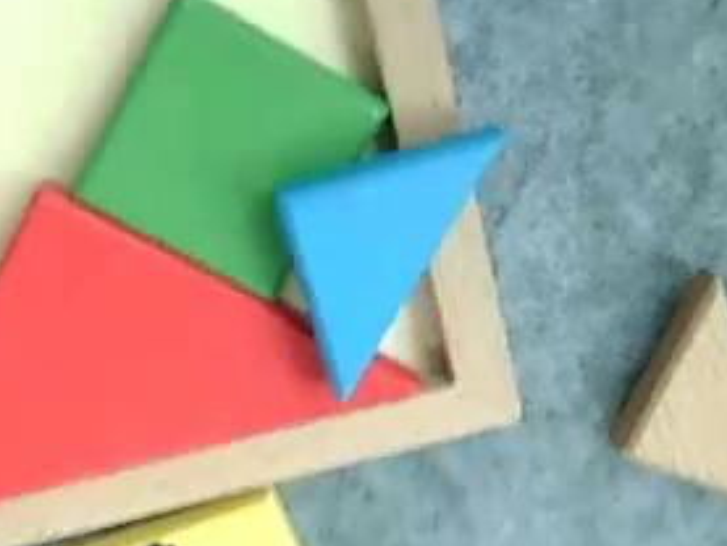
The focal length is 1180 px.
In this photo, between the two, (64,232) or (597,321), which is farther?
(597,321)

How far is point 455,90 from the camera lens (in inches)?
7.31

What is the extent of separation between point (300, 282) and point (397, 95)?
31 mm

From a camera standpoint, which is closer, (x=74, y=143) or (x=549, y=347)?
(x=74, y=143)

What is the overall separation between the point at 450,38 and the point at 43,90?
62 millimetres

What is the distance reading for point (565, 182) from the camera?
192 millimetres

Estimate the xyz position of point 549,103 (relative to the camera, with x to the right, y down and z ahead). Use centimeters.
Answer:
(2.8, -2.6, 18.8)

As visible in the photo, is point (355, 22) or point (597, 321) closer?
point (355, 22)

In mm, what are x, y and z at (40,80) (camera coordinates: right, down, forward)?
(-48, -29, 176)

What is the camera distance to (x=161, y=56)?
6.64 inches

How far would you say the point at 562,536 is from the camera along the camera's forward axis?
8.31 inches

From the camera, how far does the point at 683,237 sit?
197mm

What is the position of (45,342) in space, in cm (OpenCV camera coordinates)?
(-4.9, 1.1, 18.0)

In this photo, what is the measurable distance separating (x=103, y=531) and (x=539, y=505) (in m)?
0.076

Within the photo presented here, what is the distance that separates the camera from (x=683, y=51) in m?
0.188

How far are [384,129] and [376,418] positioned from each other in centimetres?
4.6

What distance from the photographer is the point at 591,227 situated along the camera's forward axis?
195mm

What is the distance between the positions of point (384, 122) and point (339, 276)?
2.5cm

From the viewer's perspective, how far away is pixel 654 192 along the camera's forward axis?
19.4cm

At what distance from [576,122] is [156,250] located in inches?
2.68

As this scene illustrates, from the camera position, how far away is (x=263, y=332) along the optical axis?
0.603 feet
